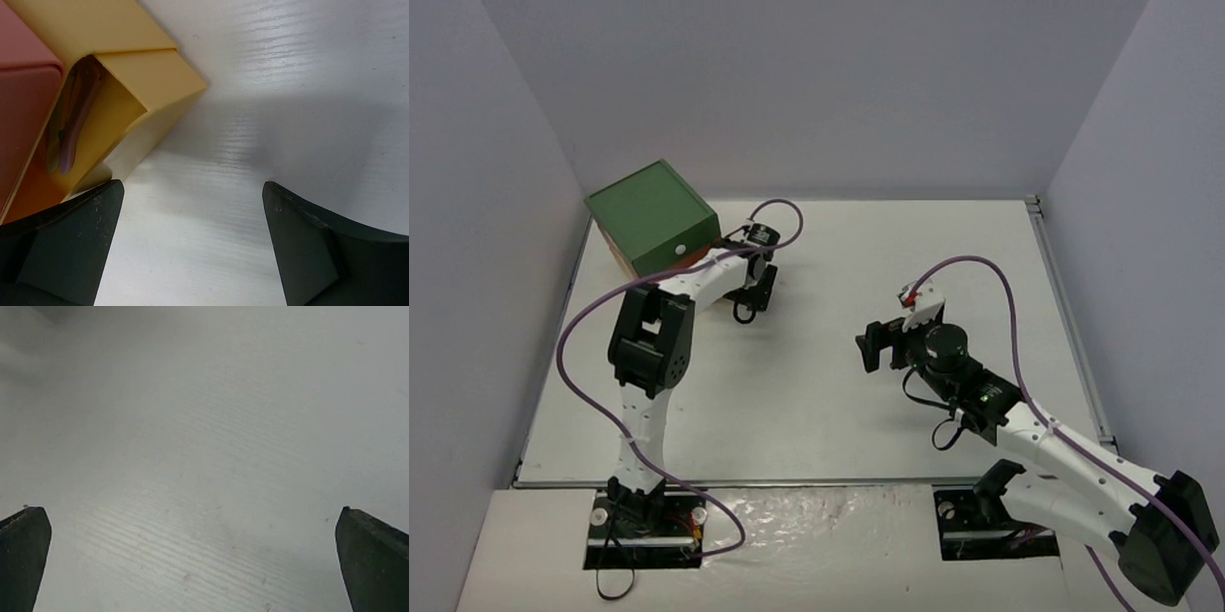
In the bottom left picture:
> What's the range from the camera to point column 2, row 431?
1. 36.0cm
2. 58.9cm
1
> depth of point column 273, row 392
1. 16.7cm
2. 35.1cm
2
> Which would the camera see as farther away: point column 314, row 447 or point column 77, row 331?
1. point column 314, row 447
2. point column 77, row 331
2
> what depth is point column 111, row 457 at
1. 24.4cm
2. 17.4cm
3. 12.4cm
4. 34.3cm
4
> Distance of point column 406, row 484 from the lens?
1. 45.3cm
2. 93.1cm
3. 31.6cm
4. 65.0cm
3
